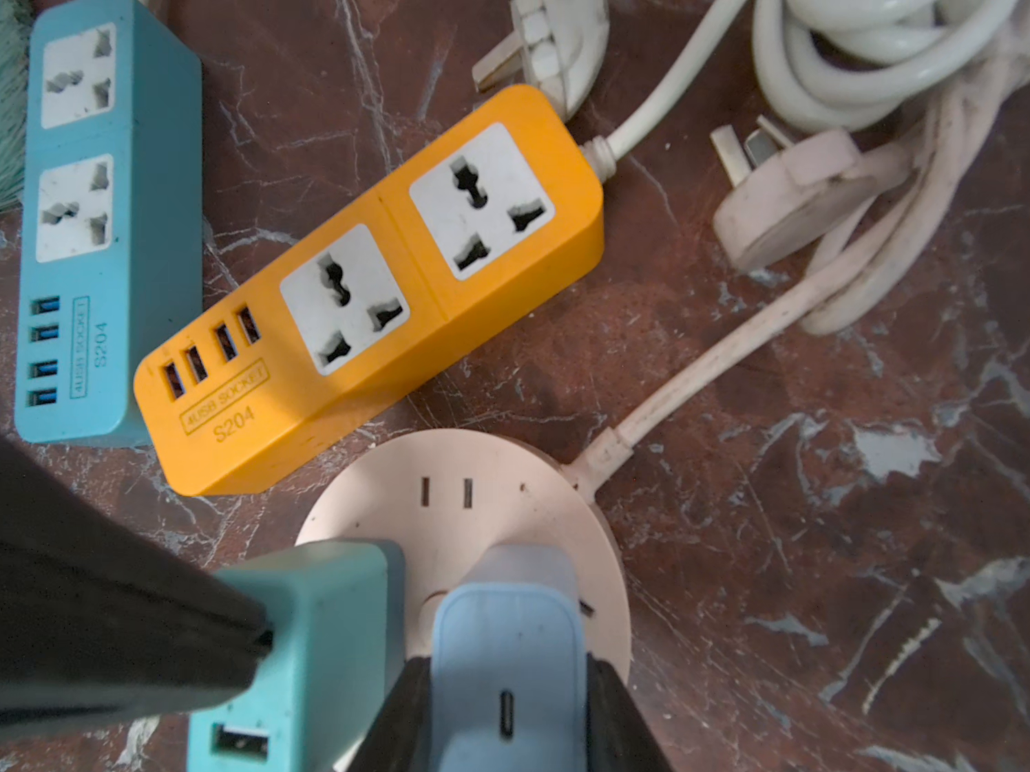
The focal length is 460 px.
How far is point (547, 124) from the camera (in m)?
0.13
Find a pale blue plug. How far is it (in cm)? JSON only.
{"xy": [503, 626], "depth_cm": 8.3}
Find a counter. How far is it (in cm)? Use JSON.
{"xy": [861, 533], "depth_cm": 13.6}
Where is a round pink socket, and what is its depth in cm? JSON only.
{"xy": [503, 490], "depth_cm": 12.9}
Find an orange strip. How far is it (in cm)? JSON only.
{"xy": [375, 296], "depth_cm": 14.0}
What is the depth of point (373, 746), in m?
0.07
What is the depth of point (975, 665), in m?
0.13
